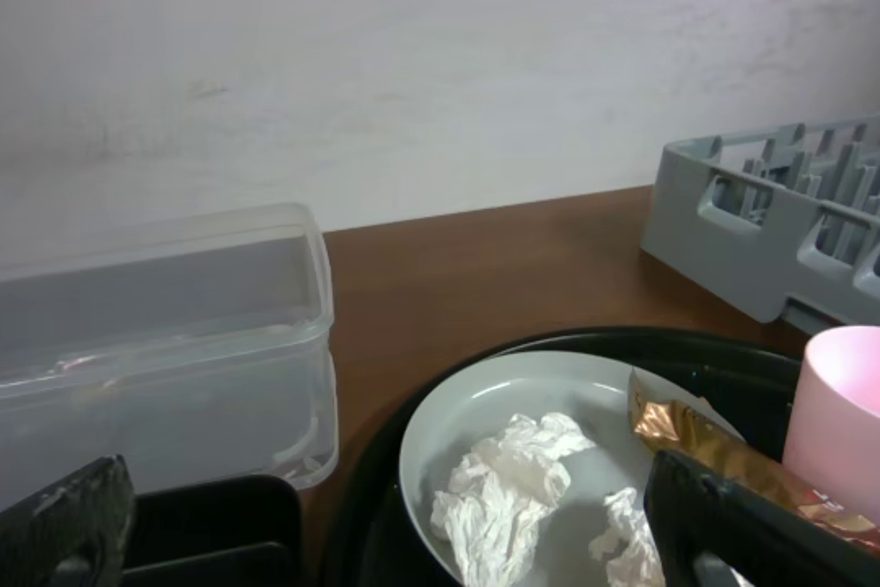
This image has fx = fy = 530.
Side of the pink cup seen at <858, 406> the gripper is on (as seen in the image): left
Between the wad seen at <506, 480> and the wrapper seen at <688, 432>, the object the gripper's fingertips would have to travel a shorter distance to reach is the wad.
The sideways direction that takes the gripper away from the plate seen at <440, 414> is left.
the pink cup seen at <858, 406> is the destination; in depth from the camera, the plate seen at <440, 414> goes closer
